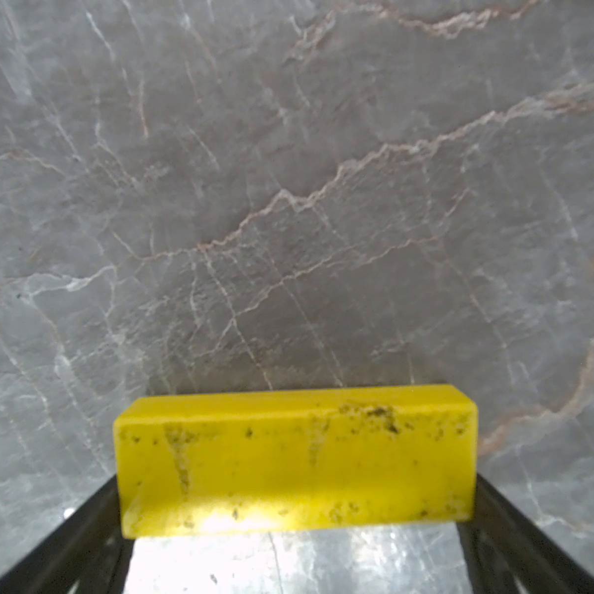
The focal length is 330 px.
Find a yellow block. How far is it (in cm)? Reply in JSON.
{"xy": [304, 459], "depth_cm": 7.3}
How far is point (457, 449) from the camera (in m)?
0.074
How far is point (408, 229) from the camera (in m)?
0.092
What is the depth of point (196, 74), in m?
0.087
